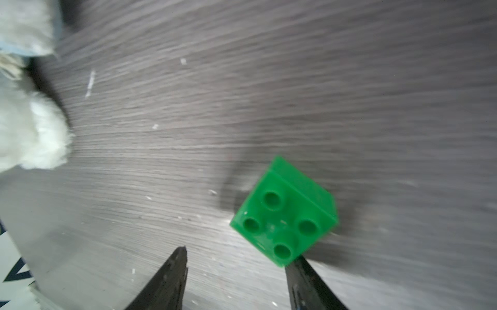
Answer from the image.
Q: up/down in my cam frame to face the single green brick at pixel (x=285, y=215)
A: up
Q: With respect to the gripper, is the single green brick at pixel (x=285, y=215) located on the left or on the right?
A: right
